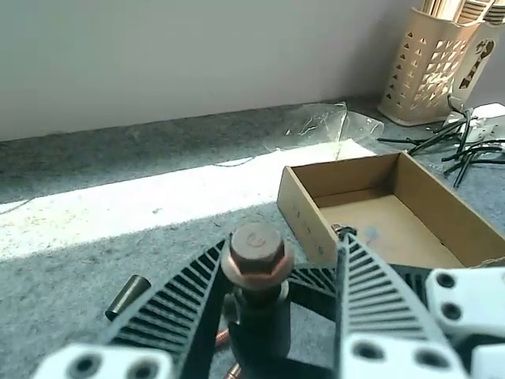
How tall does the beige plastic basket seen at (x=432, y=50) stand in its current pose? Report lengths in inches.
Its top is 5.8 inches up.
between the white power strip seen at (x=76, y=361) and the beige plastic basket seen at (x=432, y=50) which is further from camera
The beige plastic basket, it's more distant.
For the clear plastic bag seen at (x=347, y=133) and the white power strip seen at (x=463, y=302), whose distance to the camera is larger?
The farther one is the clear plastic bag.
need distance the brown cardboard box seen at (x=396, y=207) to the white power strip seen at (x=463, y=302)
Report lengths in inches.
12.2 inches
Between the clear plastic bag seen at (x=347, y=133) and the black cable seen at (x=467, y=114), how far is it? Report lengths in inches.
Somewhere around 8.4 inches.
